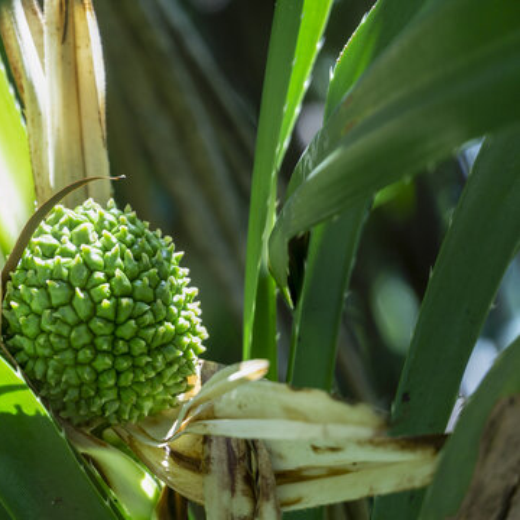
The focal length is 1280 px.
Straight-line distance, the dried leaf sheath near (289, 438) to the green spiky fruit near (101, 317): six inches.
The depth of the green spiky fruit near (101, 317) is thirty-four inches.
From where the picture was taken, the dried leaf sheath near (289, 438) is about thirty-one inches away.
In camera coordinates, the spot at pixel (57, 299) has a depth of thirty-four inches.
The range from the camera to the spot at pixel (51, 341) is thirty-four inches.
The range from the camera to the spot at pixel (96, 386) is thirty-four inches.
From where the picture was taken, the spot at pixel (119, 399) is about thirty-four inches away.
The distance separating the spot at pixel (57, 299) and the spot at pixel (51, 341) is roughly one inch.
